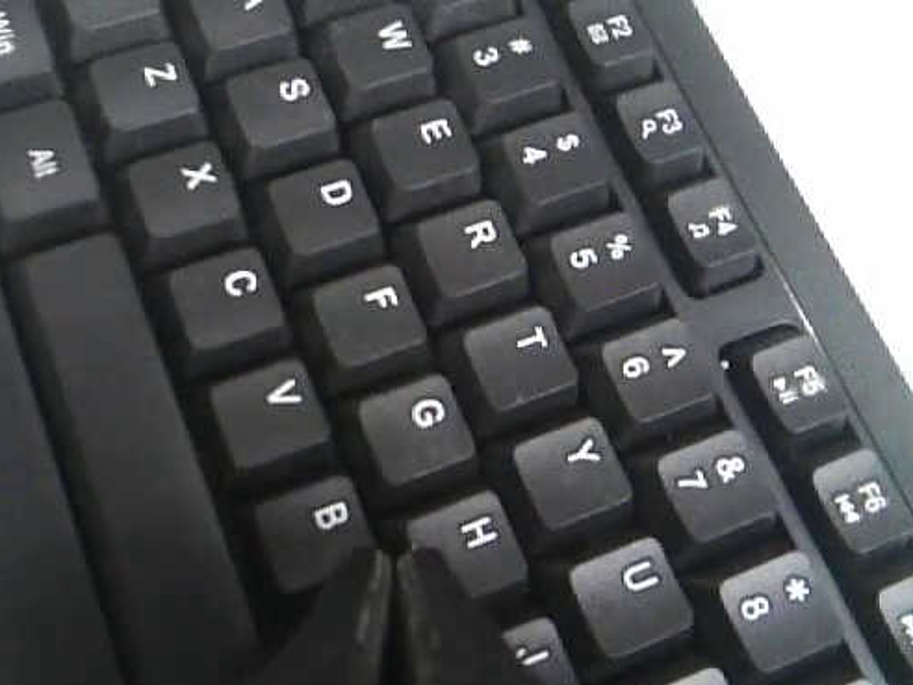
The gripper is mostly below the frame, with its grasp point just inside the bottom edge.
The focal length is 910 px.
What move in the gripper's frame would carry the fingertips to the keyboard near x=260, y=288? Left: 0.8 inches; up: 1.7 inches; forward: 1.3 inches.
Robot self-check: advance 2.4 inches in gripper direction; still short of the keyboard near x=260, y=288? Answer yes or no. No.
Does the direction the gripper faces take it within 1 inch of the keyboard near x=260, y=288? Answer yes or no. No.
